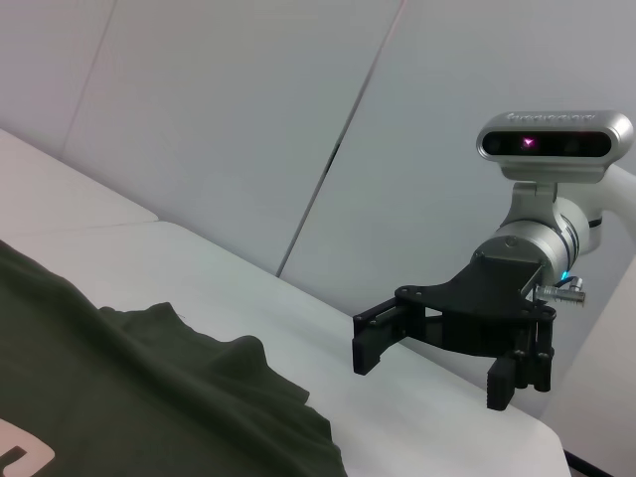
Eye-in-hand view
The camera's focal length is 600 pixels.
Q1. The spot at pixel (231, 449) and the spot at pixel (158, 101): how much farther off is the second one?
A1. 48.6 cm

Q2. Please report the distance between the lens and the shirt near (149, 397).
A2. 42.1 cm

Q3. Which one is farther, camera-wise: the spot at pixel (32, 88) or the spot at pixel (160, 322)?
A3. The spot at pixel (32, 88)

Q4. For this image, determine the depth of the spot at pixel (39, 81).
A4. 92.6 cm

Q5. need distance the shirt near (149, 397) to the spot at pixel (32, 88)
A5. 68.7 cm

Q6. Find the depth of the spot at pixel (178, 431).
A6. 39.8 cm

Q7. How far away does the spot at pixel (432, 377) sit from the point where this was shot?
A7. 76.0 cm

